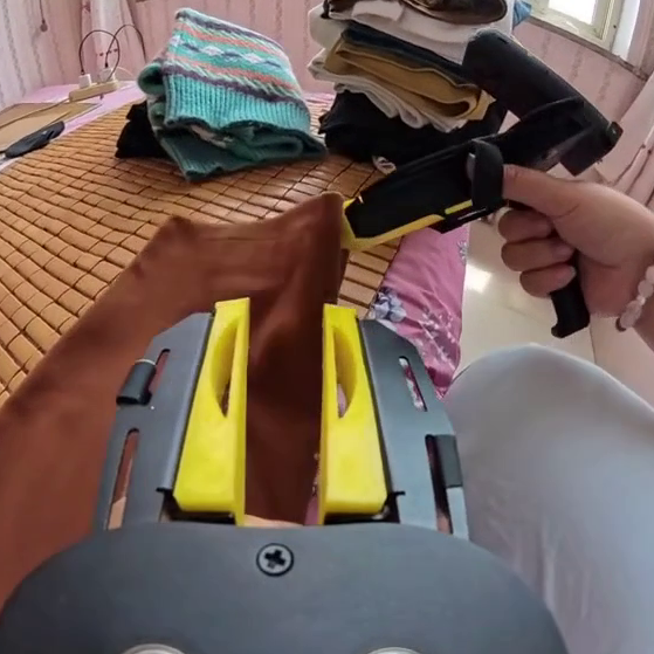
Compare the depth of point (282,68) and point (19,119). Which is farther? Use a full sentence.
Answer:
Of the pair point (282,68) and point (19,119), the one farther out is point (19,119).
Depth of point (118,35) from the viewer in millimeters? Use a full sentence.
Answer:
In this image, the depth of point (118,35) is roughly 1108 mm.
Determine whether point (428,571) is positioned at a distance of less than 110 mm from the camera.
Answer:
yes
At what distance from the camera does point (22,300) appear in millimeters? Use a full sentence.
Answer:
The camera sees point (22,300) at a depth of 282 mm.
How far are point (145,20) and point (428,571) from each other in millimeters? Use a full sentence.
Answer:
A straight line from point (145,20) to point (428,571) would be 2276 mm long.
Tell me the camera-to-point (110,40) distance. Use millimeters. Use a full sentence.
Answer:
Point (110,40) sits 1086 mm from the camera.
